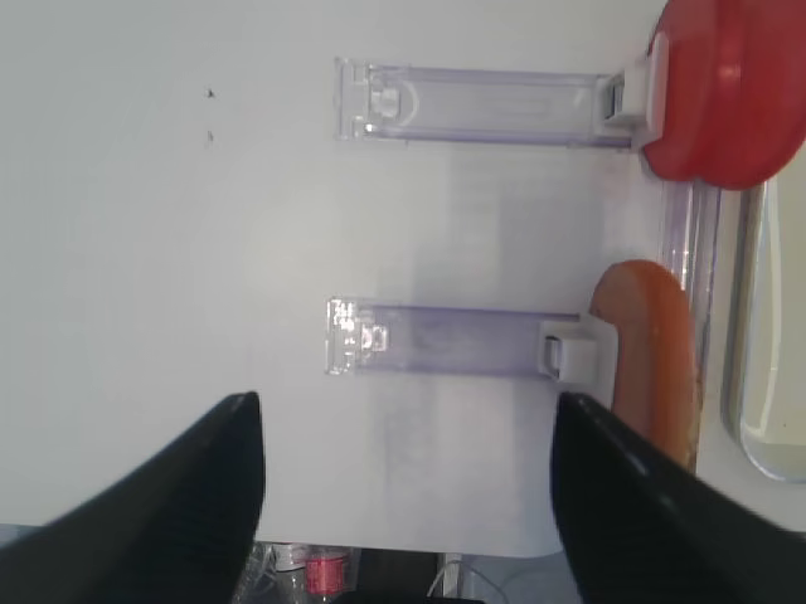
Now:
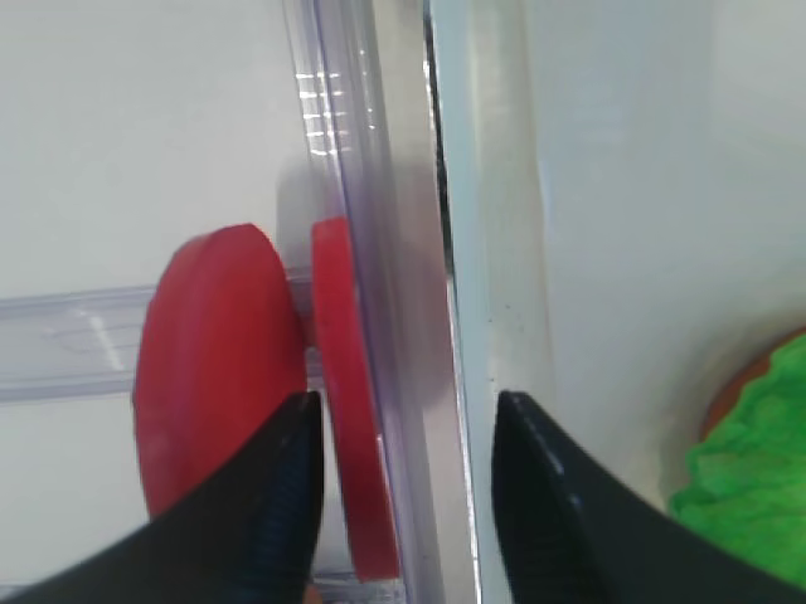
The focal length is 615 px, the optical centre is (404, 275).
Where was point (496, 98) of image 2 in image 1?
out of view
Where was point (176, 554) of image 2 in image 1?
on the gripper
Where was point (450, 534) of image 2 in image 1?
[711, 284]
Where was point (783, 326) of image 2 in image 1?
out of view
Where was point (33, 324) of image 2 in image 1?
[474, 91]
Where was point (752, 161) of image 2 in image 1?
out of view
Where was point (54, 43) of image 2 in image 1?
out of view
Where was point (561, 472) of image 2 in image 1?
on the gripper
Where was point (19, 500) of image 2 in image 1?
[411, 224]
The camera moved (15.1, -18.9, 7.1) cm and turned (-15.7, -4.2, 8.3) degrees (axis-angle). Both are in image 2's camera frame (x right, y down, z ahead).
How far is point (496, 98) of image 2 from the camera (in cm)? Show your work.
In image 1: out of view, so can't triangulate
Depth by eye ~ 16.1 cm
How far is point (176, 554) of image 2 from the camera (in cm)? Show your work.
In image 1: it moves with the camera, so can't triangulate
Depth by eye ~ 6.6 cm
